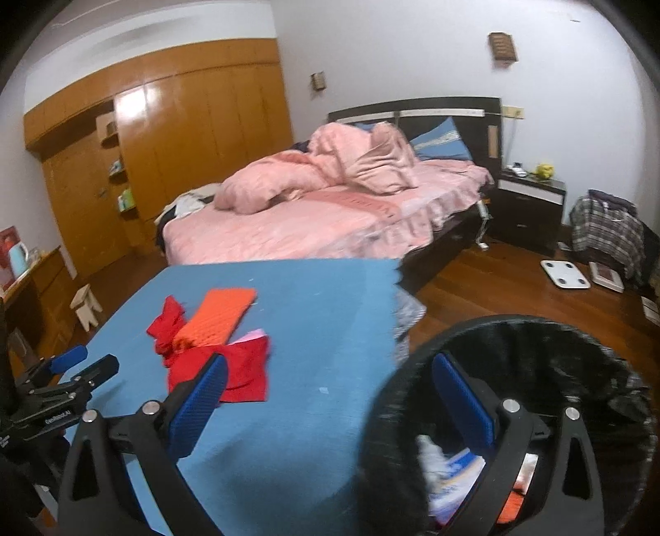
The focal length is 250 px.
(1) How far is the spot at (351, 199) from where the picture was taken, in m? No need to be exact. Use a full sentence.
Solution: The camera is separated from the spot at (351, 199) by 1.0 meters.
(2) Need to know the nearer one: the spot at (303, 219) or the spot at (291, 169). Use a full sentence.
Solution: In the depth comparison of the spot at (303, 219) and the spot at (291, 169), the closer one is the spot at (303, 219).
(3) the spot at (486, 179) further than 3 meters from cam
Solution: No.
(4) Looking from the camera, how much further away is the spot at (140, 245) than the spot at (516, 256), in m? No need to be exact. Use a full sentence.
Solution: The difference in camera distance, the spot at (140, 245) minus the spot at (516, 256), is 1.3 meters.
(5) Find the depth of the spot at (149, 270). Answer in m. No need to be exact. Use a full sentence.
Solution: The distance from the camera to the spot at (149, 270) is 2.1 meters.
